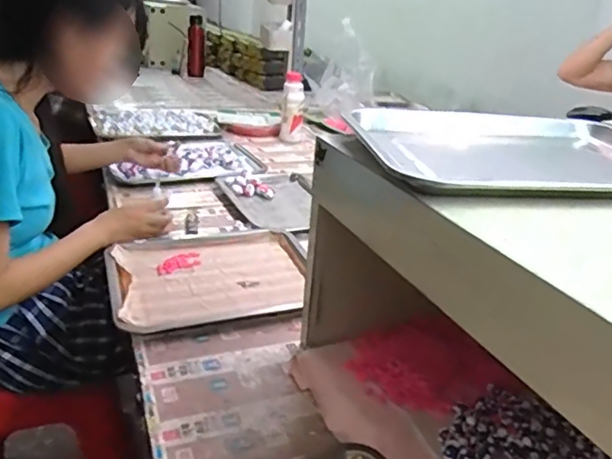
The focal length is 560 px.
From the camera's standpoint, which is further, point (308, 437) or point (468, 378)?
point (468, 378)

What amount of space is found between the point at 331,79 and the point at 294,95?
30.8 centimetres

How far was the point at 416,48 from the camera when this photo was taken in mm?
2213

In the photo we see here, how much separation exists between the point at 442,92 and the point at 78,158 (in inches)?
67.48

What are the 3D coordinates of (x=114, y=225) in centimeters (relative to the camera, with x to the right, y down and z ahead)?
(-31.6, -0.7, 93.2)

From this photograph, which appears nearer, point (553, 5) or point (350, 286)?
point (350, 286)

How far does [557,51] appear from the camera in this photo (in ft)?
7.80

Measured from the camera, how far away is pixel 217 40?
2.79 m

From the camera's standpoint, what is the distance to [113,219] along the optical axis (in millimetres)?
945

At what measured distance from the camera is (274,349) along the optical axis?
0.71m

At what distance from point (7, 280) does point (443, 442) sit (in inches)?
25.63

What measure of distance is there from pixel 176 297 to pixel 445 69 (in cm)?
187.7

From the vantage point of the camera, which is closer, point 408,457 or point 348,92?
point 408,457

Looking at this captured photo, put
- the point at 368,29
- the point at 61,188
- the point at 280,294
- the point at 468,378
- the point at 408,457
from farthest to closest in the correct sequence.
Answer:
the point at 368,29, the point at 61,188, the point at 280,294, the point at 468,378, the point at 408,457

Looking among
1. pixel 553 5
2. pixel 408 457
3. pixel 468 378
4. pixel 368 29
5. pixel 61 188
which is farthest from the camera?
pixel 553 5

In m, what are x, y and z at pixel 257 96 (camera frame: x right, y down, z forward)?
(-0.192, -0.525, 2.204)

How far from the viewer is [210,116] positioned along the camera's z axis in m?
1.73

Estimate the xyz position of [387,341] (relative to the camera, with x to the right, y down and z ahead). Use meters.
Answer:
(0.101, 0.137, 0.680)

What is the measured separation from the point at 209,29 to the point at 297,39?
1.09 m

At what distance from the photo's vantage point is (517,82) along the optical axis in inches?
96.57

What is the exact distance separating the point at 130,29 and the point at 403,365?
2.353 ft

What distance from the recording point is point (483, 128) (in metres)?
0.68

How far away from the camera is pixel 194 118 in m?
1.70
